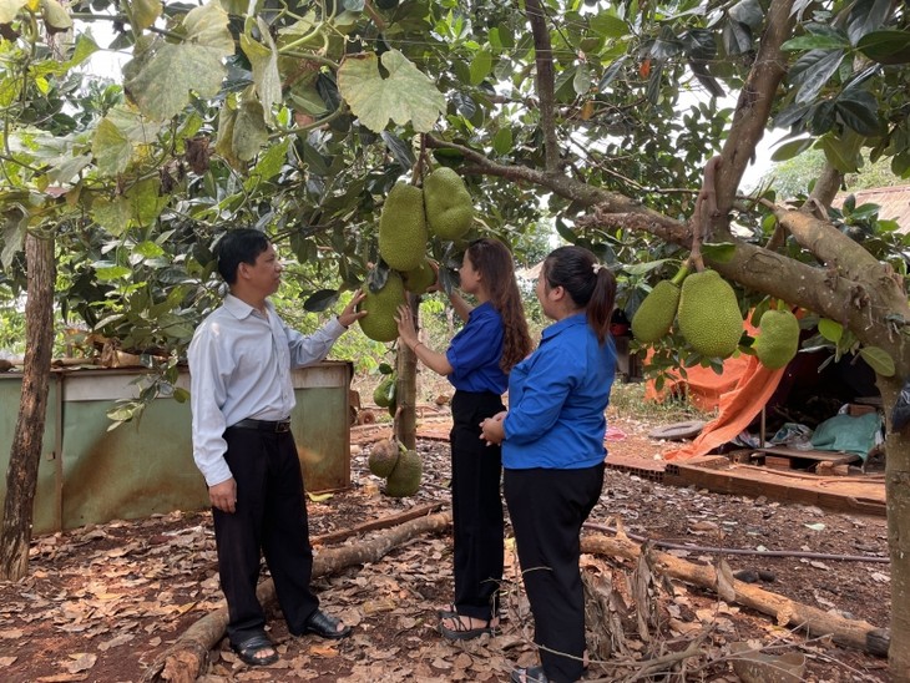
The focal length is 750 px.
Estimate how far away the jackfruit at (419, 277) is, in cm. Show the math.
Endpoints: (405, 288), (436, 269)
Physical size ≈ 12.0 cm
Size in the image = √((436 − 405)² + (288 − 269)²) = 36 px
Distance from the camera = focal length × physical size / size in the image = 750 × 12.0 / 36 = 250.0 cm
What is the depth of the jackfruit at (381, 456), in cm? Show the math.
Endpoints: (385, 438), (384, 478)
Physical size ≈ 23.2 cm
Size in the image = √((385 − 384)² + (478 − 438)²) = 40 px
Distance from the camera = focal length × physical size / size in the image = 750 × 23.2 / 40 = 435.0 cm
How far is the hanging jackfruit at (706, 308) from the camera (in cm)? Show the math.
Endpoints: (709, 269), (709, 358)
Physical size ≈ 22.3 cm
Size in the image = 358 − 269 = 89 px
Distance from the camera = focal length × physical size / size in the image = 750 × 22.3 / 89 = 187.9 cm
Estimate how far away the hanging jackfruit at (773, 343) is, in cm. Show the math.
Endpoints: (776, 309), (776, 369)
Physical size ≈ 18.2 cm
Size in the image = 369 − 309 = 60 px
Distance from the camera = focal length × physical size / size in the image = 750 × 18.2 / 60 = 227.5 cm
